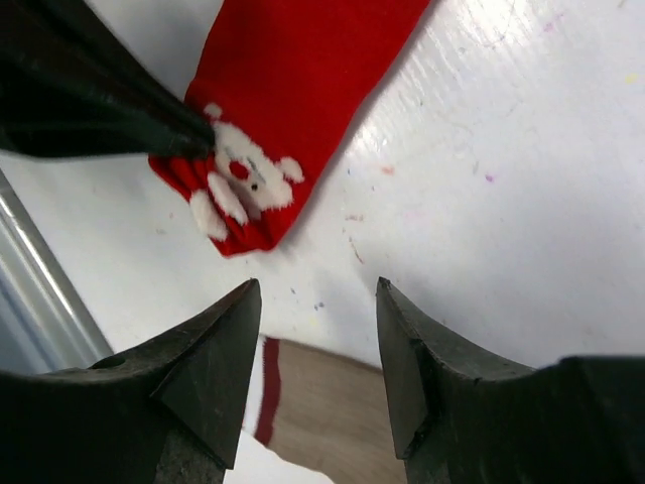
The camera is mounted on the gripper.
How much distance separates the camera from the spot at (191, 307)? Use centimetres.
25 centimetres
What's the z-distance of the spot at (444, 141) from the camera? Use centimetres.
16 centimetres
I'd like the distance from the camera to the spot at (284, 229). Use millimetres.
190 millimetres
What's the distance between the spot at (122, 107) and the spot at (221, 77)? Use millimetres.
48 millimetres
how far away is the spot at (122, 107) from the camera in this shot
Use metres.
0.15 metres
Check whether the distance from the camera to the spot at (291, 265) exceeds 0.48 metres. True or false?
False
